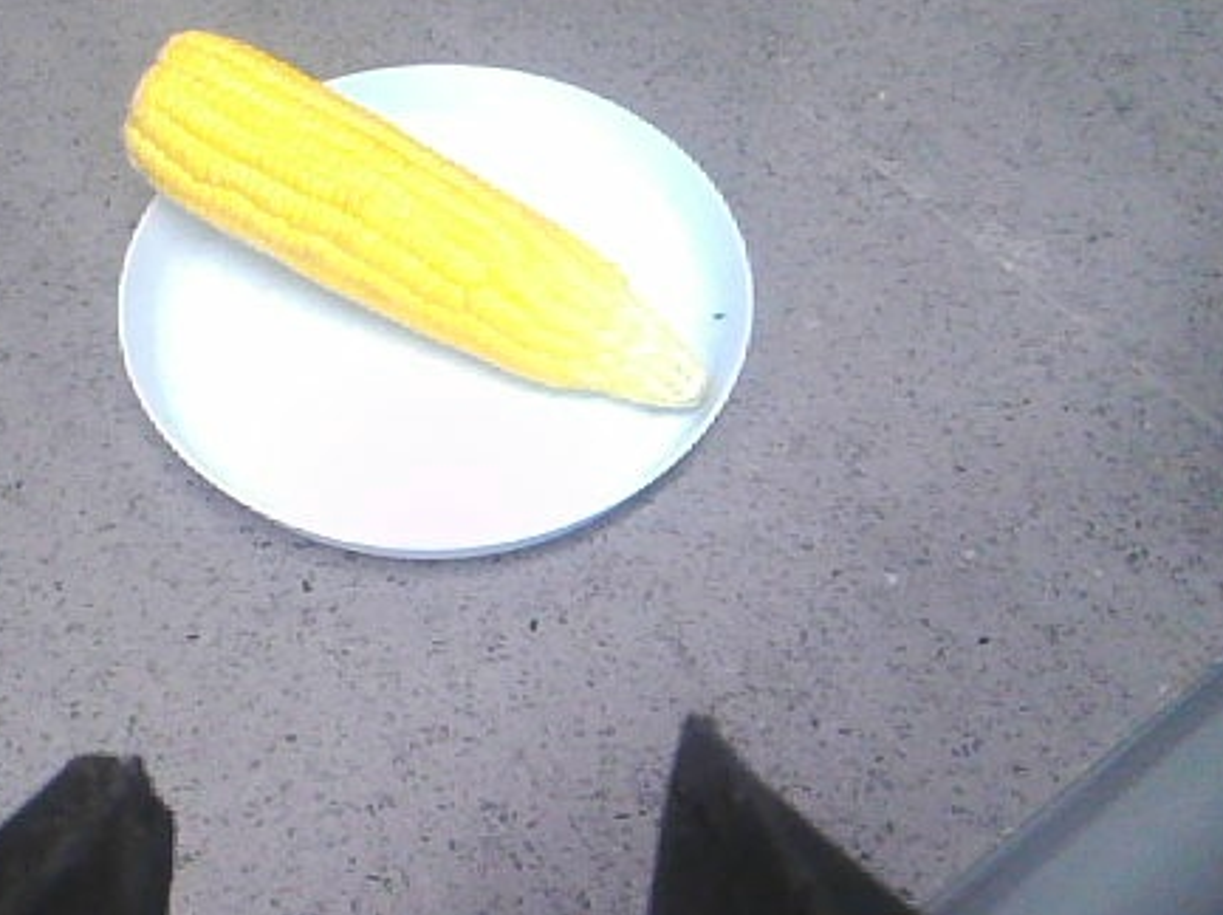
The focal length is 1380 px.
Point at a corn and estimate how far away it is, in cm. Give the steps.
Position in the image: (249, 142)
Endpoints: (140, 81), (697, 399)
Span in pixels = √((697 - 140)² + (399 - 81)²) = 641 px
Actual span ≈ 18.0 cm
Depth = focal length · actual span / span in pixels = 1380 · 18.0 / 641 = 38.8 cm
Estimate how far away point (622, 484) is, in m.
0.377
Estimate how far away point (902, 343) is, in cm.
41.0
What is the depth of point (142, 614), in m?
0.371
